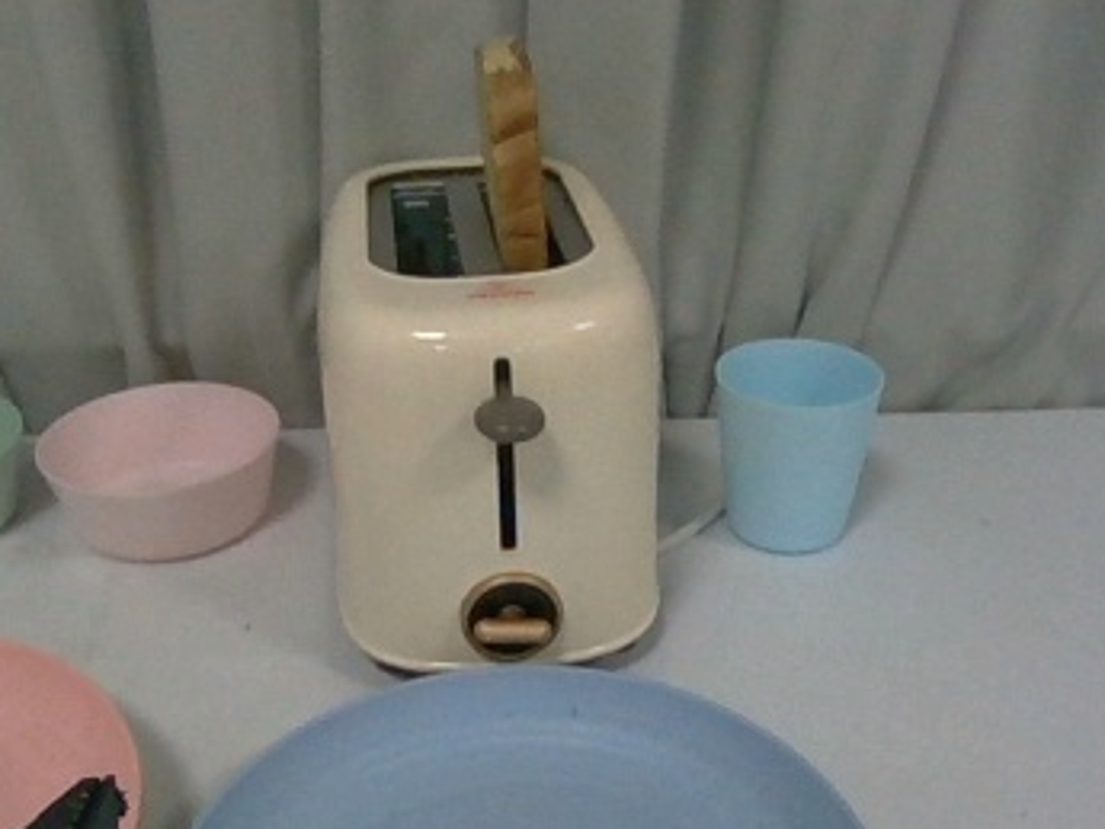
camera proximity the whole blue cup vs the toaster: the toaster
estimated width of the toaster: 12.6 cm
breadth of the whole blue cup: 6.5 cm
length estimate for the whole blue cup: 10.2 cm
